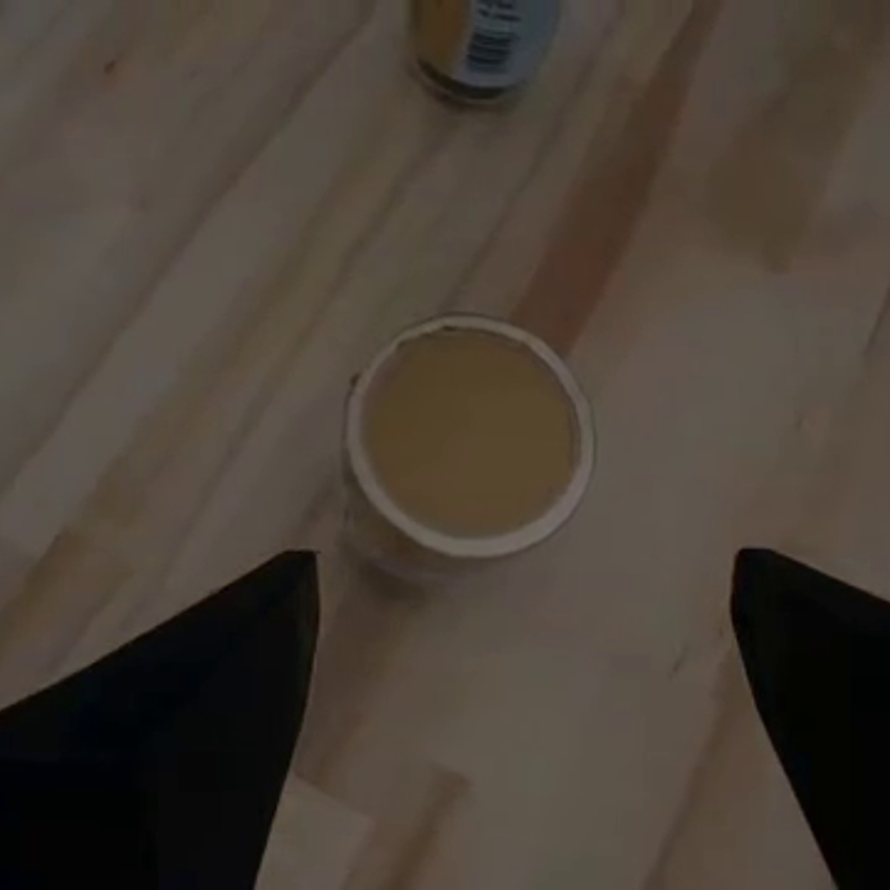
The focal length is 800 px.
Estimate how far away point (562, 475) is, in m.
0.19
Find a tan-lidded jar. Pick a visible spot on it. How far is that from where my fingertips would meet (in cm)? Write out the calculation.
Where the fingertips would meet: at (534, 592), depth ≈ 11.0 cm
Tan-lidded jar: at (468, 416), depth ≈ 18.7 cm
Forward = object depth - fingertip depth = 18.7 - 11.0 = 7.7 cm
Right of the fingertips ≈ -0.8 cm
Down from the fingertips ≈ -2.7 cm
Straight-line distance = √(forward² + right² + down²) = √(7.7² + (-0.8)² + (-2.7)²) = 8.2 cm
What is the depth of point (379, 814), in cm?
26.4
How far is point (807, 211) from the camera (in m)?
0.36
